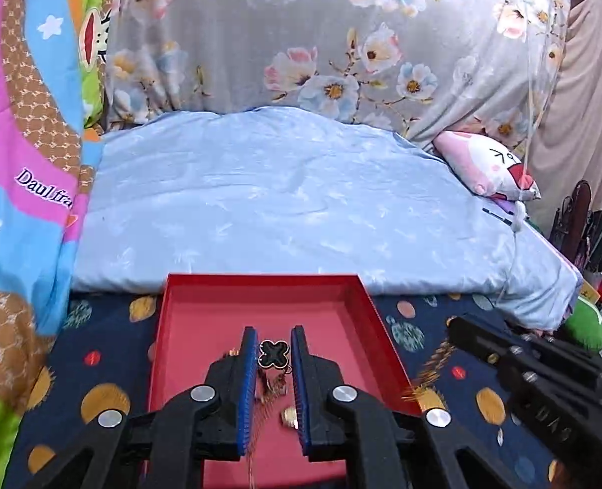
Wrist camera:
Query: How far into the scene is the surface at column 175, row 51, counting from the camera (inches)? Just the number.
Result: 31.3
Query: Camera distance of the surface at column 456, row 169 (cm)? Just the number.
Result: 100.9
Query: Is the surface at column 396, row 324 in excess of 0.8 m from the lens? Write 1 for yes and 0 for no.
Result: 0
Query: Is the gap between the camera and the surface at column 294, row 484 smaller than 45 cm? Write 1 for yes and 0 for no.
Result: 1
